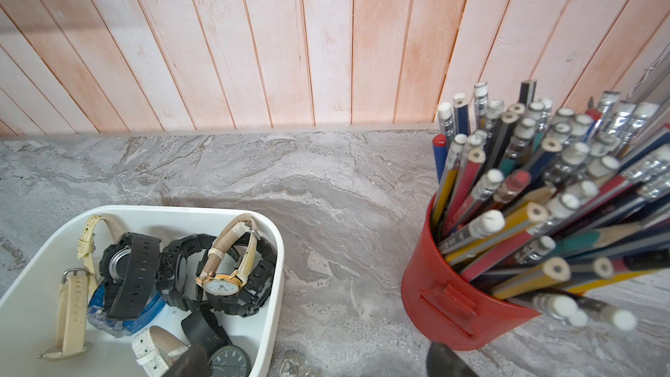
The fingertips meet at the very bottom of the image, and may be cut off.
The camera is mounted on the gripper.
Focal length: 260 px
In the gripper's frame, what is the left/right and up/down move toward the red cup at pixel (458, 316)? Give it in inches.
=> Right: 3.7 inches, then down: 2.2 inches.
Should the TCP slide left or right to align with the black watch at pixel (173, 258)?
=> Left.
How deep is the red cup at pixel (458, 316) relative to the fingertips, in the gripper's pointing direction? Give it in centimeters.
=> About 7.1 centimeters.
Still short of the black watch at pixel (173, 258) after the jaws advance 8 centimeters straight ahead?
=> Yep.
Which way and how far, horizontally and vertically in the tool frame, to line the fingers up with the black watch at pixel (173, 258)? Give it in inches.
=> Left: 5.8 inches, then down: 2.8 inches.
